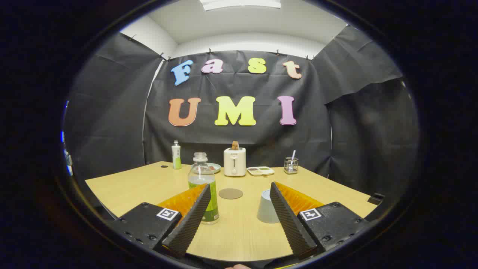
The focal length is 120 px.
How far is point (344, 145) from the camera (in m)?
0.72
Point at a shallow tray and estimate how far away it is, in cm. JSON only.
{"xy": [260, 170], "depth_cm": 70.0}
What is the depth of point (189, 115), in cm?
93.3
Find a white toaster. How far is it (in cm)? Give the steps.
Position in the image: (234, 161)
Edge pixels: (223, 161), (245, 161)
Size in pixels = 245 - 223 = 22 px
Actual size ≈ 12.0 cm
Distance from the camera = focal length * actual size / size in pixels = 120 * 12.0 / 22 = 65.5 cm
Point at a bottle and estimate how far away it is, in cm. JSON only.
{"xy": [213, 203], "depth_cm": 21.6}
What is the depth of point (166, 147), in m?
0.89
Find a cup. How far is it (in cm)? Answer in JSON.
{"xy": [267, 207], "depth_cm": 22.5}
